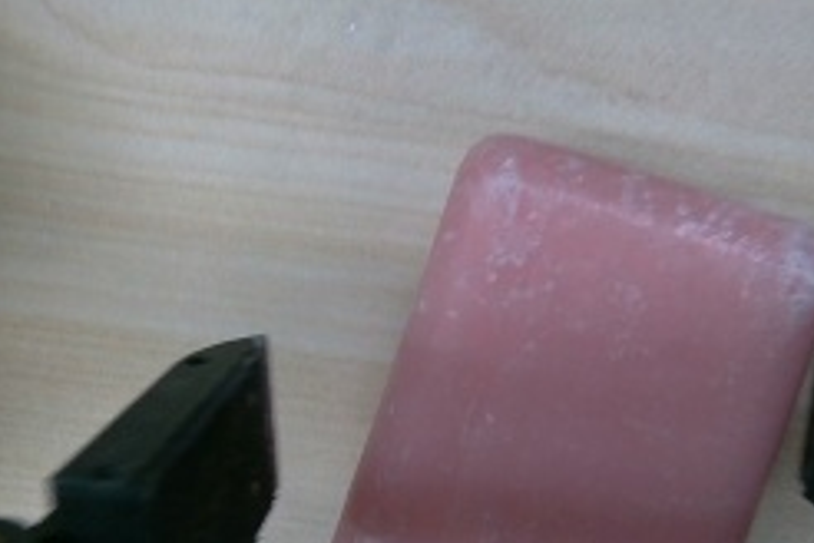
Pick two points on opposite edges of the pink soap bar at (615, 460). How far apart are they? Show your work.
Physical size ≈ 5.0 cm
Edges: (387, 382), (753, 507)
Size in pixels = √((753 − 387)² + (507 − 382)²) = 387 px
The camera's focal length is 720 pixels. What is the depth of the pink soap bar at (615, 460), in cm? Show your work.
Distance from the camera = focal length × physical size ÷ size in pixels = 720 × 5.0 ÷ 387 = 9.3 cm
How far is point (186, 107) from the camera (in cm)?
13.1
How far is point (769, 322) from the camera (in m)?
0.09
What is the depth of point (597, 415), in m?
0.08
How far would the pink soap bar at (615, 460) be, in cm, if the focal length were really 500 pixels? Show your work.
Distance from the camera = focal length × physical size ÷ size in pixels = 500 × 5.0 ÷ 387 = 6.5 cm
